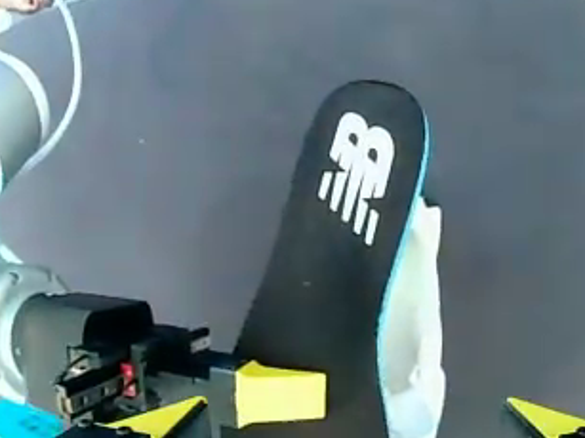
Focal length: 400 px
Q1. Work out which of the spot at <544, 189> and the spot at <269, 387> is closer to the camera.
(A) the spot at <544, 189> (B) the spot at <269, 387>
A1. B

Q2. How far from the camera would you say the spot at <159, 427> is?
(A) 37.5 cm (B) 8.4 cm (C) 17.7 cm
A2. B

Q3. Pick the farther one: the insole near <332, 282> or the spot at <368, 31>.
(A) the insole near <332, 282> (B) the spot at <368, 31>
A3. B

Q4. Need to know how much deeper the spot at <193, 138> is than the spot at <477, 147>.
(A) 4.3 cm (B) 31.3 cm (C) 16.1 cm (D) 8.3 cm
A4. D

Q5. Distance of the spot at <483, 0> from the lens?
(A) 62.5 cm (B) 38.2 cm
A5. B

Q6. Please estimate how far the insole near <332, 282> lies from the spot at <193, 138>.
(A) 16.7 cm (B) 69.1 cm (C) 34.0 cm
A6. C

